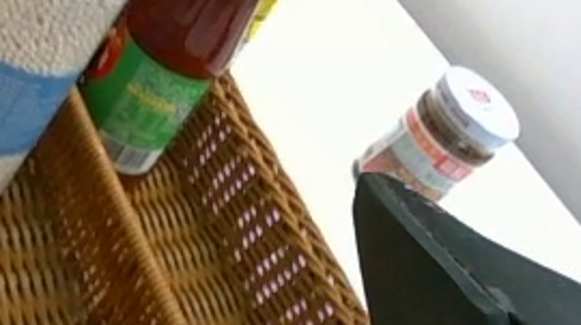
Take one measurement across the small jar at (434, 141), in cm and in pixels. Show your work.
Real size: about 5.6 cm
Edge pixels: (407, 113), (468, 176)
Size in the image = sqrt((468 - 407)^2 + (176 - 113)^2) = 88 px
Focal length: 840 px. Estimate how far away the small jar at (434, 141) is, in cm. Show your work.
Distance = focal length * real size / size in the image = 840 * 5.6 / 88 = 53.5 cm
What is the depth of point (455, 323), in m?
0.093
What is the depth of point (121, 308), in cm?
34.7
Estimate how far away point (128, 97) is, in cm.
39.1
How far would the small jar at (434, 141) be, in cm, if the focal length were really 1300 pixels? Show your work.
Distance = focal length * real size / size in the image = 1300 * 5.6 / 88 = 82.7 cm
